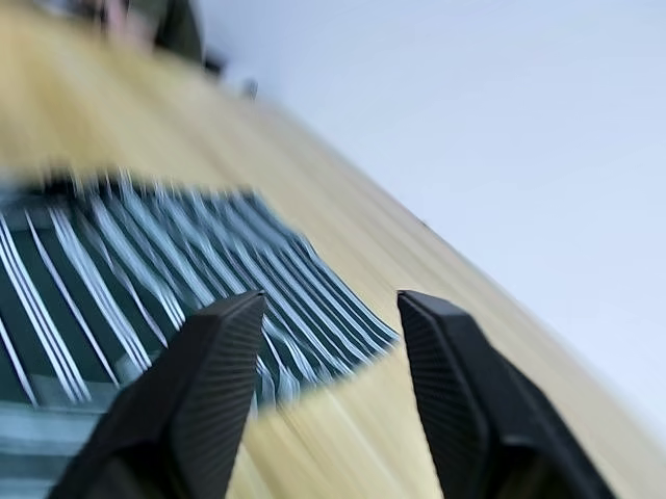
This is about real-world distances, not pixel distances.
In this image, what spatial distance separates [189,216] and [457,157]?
61.5cm

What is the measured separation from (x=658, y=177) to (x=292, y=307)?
65.5 centimetres

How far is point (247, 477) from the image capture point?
0.571ft

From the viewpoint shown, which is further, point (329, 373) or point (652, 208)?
point (652, 208)

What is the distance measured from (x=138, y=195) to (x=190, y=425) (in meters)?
0.324

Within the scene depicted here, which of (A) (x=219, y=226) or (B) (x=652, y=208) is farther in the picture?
(B) (x=652, y=208)

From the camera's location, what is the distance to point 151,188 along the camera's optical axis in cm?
33.7

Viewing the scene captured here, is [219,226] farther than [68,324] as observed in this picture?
Yes

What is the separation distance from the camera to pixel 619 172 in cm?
55.3

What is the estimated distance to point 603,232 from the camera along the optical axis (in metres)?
0.580

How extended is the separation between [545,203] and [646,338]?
0.298 metres

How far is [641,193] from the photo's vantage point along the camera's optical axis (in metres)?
0.539

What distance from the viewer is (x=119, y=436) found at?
0.051 m

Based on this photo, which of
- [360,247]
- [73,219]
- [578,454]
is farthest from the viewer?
[360,247]

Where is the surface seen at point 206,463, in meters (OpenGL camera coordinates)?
(-0.025, -0.039, -0.063)

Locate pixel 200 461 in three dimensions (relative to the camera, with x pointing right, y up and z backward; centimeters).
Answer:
(-2.5, -3.7, -6.1)

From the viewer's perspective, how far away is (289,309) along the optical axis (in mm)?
292

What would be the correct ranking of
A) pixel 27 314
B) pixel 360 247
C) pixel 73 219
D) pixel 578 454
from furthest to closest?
pixel 360 247 > pixel 73 219 > pixel 27 314 > pixel 578 454

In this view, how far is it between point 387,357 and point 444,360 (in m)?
0.254

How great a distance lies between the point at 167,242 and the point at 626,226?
72.6 centimetres

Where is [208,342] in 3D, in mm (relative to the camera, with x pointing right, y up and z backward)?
(-27, -16, -68)

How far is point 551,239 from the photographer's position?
0.636 metres

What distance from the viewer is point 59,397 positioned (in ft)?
0.528
